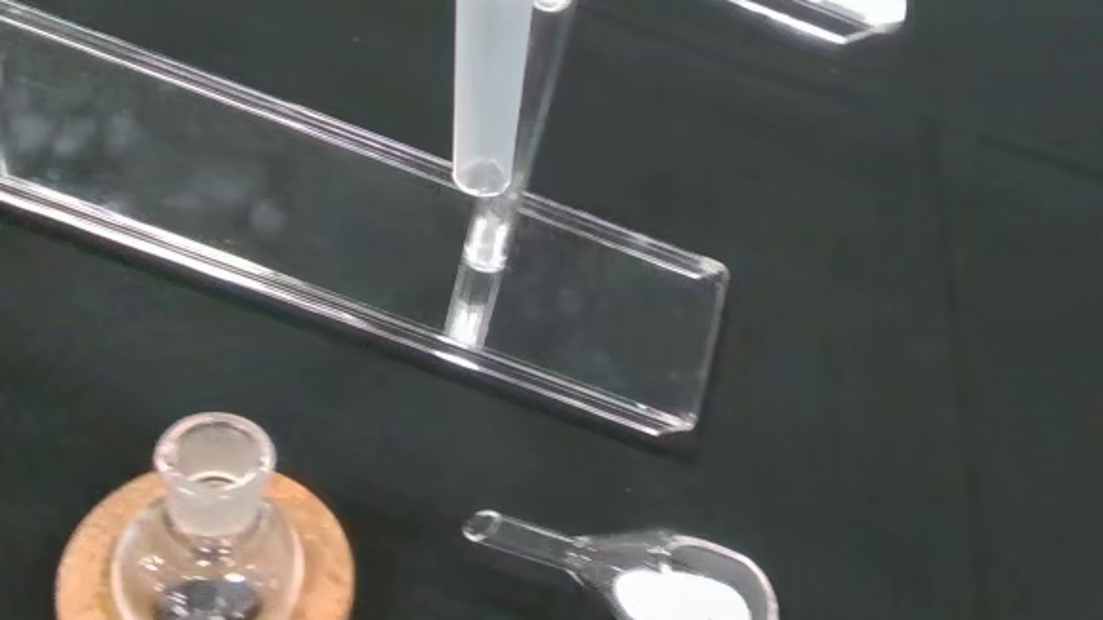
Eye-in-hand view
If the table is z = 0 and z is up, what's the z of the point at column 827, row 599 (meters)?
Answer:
0.000m
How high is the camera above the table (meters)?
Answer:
0.344m
